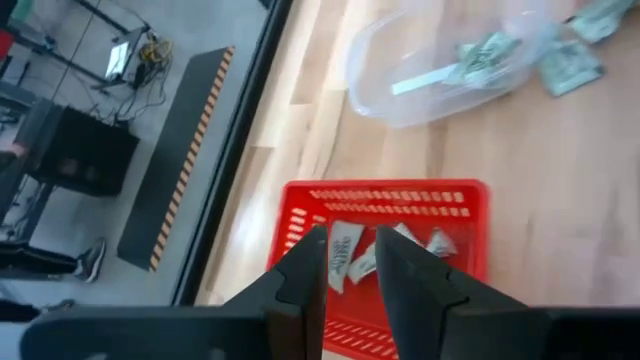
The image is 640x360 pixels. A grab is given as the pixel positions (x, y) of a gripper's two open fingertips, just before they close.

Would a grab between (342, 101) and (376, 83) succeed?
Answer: Yes

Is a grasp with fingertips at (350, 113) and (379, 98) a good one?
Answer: Yes

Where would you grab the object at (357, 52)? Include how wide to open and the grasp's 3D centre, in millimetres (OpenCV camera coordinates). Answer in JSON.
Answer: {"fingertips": [[344, 89], [368, 76]], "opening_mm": 27, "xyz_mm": [33, -100, 321]}

